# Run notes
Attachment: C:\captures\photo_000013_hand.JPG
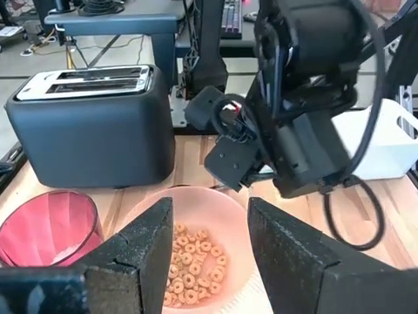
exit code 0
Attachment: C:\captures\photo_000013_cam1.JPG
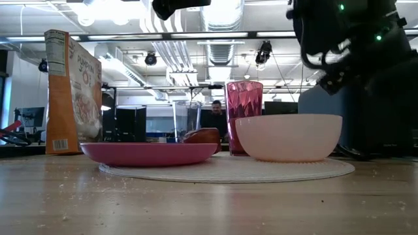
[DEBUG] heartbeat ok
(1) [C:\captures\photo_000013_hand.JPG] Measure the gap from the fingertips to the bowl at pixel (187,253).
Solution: Around 29.9 cm.
